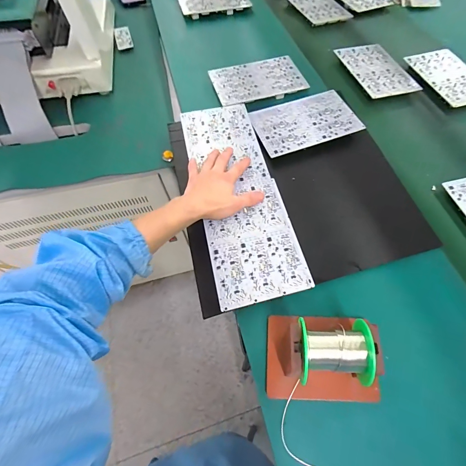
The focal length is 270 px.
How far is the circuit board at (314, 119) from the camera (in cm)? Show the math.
Edge pixels: (258, 136), (350, 108)
True size ≈ 20.0 cm
Apparent size = √((350 − 258)² + (136 − 108)²) = 96 px
Depth = focal length × true size ÷ apparent size = 270 × 20.0 ÷ 96 = 56.2 cm
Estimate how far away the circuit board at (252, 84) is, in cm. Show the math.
Edge pixels: (214, 90), (301, 73)
True size ≈ 21.0 cm
Apparent size = √((301 − 214)² + (90 − 73)²) = 89 px
Depth = focal length × true size ÷ apparent size = 270 × 21.0 ÷ 89 = 63.7 cm
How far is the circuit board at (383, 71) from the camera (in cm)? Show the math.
Edge pixels: (333, 50), (422, 88)
True size ≈ 24.0 cm
Apparent size = √((422 − 333)² + (88 − 50)²) = 97 px
Depth = focal length × true size ÷ apparent size = 270 × 24.0 ÷ 97 = 66.8 cm
